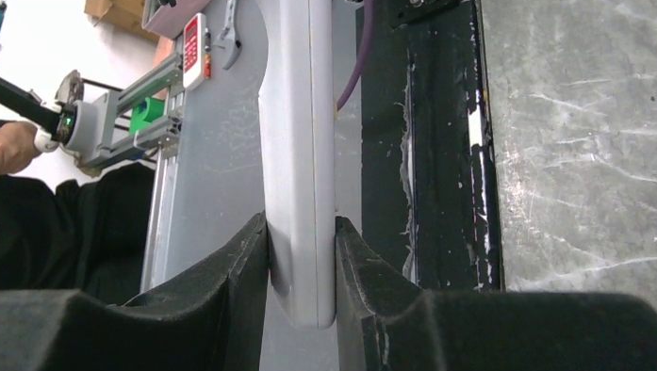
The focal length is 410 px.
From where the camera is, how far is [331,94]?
0.115 m

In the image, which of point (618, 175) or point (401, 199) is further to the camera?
point (401, 199)

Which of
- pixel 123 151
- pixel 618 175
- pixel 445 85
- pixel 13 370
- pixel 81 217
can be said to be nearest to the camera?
pixel 13 370

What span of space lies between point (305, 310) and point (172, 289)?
58 mm

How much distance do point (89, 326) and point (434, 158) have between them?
1.097 feet

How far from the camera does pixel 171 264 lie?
617mm

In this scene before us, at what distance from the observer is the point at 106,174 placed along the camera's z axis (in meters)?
0.981

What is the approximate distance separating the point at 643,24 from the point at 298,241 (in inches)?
11.20

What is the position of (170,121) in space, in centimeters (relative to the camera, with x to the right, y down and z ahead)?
(-26.7, -10.7, 67.7)

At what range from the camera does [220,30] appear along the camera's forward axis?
0.646 metres

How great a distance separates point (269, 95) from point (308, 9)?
0.087 feet

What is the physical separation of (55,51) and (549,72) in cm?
271.1

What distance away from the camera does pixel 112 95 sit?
2.815ft

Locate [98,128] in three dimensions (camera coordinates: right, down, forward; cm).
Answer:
(-48.3, -12.0, 83.9)

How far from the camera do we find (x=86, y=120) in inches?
32.64

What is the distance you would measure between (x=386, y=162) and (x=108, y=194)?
2.713ft

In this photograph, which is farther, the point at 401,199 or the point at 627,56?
the point at 401,199

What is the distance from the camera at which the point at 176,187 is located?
0.650m

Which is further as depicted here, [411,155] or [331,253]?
[411,155]

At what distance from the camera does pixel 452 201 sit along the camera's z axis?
0.331m

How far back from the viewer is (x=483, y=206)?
314 millimetres

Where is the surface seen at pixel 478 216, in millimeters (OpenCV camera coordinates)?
(114, 23, 315)

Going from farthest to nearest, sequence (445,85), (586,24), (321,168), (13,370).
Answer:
(445,85), (586,24), (321,168), (13,370)
